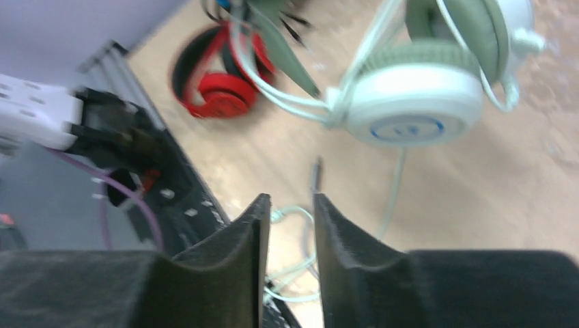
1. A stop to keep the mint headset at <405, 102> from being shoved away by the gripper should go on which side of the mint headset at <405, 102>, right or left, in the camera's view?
Right
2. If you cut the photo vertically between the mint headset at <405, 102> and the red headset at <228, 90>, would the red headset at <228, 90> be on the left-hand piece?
Yes
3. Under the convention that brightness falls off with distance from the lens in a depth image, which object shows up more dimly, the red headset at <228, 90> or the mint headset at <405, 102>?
The red headset
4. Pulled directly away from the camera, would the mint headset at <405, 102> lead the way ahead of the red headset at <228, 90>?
No
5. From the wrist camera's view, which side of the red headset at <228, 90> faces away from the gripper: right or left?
Left
